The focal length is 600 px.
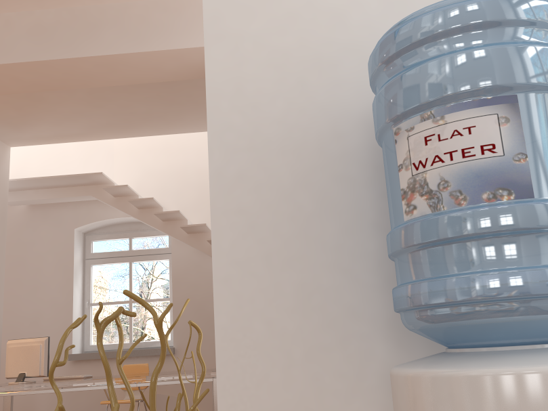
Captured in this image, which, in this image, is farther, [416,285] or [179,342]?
[179,342]

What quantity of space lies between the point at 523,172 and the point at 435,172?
0.42 feet

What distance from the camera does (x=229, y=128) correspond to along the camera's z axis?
1408 mm

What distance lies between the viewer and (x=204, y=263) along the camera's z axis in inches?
308

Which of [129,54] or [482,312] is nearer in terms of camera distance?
[482,312]

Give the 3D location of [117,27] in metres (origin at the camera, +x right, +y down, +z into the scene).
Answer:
(-1.11, -1.26, 4.24)

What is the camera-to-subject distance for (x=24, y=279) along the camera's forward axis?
7.93m

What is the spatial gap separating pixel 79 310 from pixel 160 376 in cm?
291

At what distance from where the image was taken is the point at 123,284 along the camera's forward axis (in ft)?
32.7

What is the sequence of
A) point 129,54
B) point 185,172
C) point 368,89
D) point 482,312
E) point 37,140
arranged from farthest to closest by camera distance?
1. point 185,172
2. point 37,140
3. point 129,54
4. point 368,89
5. point 482,312

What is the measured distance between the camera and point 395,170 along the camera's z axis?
1039mm

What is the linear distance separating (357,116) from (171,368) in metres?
6.72

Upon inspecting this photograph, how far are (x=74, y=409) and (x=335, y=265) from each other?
7151 mm

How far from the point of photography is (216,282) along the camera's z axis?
1.33 metres

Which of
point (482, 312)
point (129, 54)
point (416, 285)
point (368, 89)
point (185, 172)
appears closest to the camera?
point (482, 312)

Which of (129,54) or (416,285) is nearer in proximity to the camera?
(416,285)

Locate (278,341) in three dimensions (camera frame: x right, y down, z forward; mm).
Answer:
(10, 292, 1291)

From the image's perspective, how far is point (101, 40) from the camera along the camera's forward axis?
4225 millimetres

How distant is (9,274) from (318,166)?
7.56 metres

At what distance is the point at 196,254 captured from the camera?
786cm

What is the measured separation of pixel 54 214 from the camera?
26.6 feet

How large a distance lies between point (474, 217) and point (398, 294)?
20 centimetres

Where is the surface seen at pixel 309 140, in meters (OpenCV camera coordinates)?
(0.08, -0.15, 1.39)
